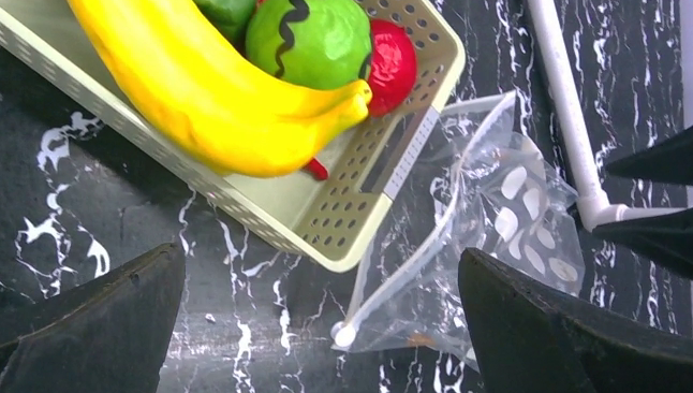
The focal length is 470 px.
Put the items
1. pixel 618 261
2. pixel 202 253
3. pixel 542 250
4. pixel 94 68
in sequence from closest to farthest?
pixel 94 68 → pixel 202 253 → pixel 542 250 → pixel 618 261

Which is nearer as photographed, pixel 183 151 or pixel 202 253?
pixel 183 151

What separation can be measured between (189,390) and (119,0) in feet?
0.816

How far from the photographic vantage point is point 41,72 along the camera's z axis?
26.6 centimetres

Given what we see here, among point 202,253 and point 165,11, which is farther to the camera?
point 202,253

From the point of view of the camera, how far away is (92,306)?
90 mm

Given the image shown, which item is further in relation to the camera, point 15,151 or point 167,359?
point 167,359

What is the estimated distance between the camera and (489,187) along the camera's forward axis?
1.177 feet

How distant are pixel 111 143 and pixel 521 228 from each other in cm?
32.2

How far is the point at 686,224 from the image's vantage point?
0.344 metres

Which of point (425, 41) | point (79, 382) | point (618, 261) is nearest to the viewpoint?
point (79, 382)

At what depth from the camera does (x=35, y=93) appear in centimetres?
27.5

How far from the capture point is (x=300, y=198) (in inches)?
14.49

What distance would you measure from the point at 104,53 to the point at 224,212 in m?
0.148

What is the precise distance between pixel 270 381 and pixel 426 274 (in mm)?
144

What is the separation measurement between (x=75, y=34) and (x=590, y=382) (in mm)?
326

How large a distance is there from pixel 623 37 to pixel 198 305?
2.211 feet

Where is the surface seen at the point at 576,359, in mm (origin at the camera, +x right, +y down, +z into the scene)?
(39, 28, 80)

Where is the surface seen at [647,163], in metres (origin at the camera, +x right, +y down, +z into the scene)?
(0.266, -0.029, 0.419)

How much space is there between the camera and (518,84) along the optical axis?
531 millimetres

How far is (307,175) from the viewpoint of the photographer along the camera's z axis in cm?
37.2

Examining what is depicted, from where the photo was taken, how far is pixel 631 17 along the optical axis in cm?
68.2

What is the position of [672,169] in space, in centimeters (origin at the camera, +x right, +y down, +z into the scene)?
(28.2, -2.4, 41.0)
